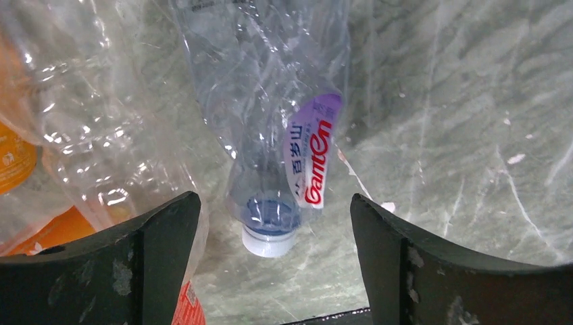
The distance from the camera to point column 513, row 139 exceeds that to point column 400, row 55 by 2.4 cm.
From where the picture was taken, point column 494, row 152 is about 16.3 cm away.
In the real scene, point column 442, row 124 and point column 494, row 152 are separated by 3.8 cm, point to point.
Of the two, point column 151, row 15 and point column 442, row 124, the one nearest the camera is point column 151, row 15.
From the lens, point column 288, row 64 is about 14.0 cm away.
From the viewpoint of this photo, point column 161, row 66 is 14.6 cm away.
